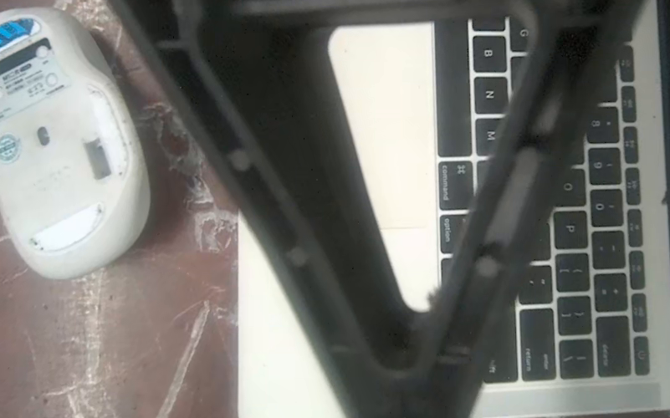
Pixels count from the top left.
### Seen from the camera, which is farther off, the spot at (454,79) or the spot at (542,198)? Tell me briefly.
That would be the spot at (454,79).

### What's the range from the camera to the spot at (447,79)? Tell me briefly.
The depth is 26.4 centimeters.

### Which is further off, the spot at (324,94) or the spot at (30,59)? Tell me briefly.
I'd go with the spot at (30,59).

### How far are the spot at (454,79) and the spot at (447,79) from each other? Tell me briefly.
Straight line: 0.3 centimeters.

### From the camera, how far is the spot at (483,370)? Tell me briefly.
Around 7.9 centimeters.

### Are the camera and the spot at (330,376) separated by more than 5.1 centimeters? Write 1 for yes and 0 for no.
1

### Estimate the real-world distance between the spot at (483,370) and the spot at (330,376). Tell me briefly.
About 2.2 centimeters, straight-line.

